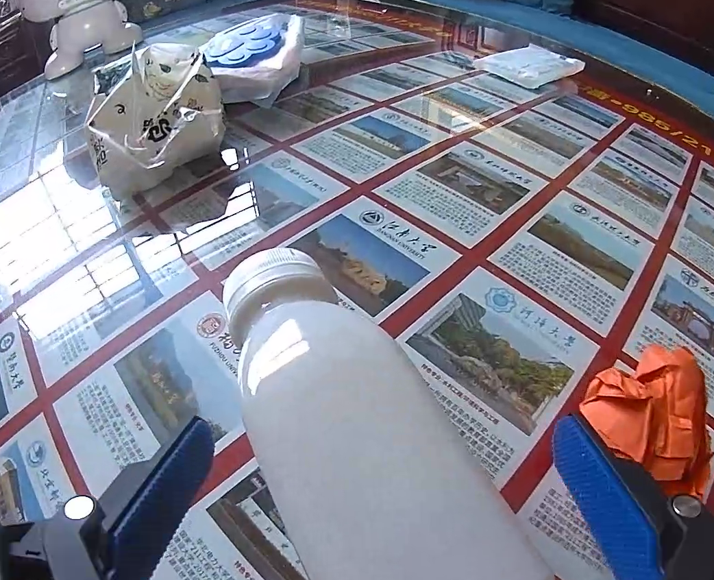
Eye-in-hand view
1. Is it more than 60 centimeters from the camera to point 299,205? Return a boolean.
False
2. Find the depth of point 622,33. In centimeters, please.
108.4 centimeters.
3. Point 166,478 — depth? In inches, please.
3.2 inches.
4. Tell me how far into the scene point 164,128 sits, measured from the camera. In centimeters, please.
24.4 centimeters.
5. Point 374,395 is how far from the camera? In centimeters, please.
10.1 centimeters.
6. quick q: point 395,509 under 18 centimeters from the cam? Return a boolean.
True
